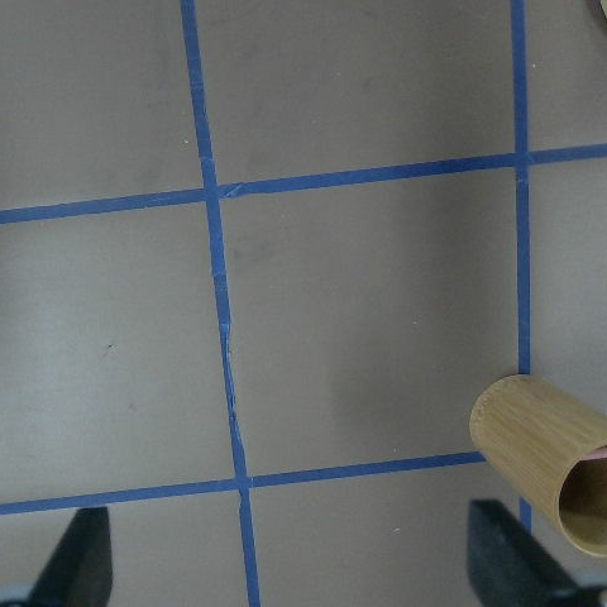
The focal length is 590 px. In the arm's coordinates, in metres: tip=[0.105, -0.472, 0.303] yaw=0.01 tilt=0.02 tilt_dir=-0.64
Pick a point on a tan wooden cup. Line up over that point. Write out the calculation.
Tan wooden cup: pixel (533, 430)
Where the gripper would land: (250, 327)
Offset right in the image: about 0.190 m
Offset up in the image: about -0.064 m
Image right, in the arm's axes = (cos(yaw), sin(yaw)) = (cos(0.01), sin(0.01)) = (1.000, 0.010)
Image up, in the arm's axes = (-sin(yaw), cos(yaw)) = (-0.010, 1.000)
Move = offset right * image right + offset up * image up = 0.190 * (1.000, 0.010) + (-0.064) * (-0.010, 1.000) = (0.191, -0.062) m
New position = tip + move = (0.105, -0.472) + (0.191, -0.062) = (0.296, -0.534) m
Distance to move = sqrt(0.191^2 + (-0.062)^2) = 0.201 m
Lined up to begin with (within 0.02 m)? 0.201 >= 0.02, so no
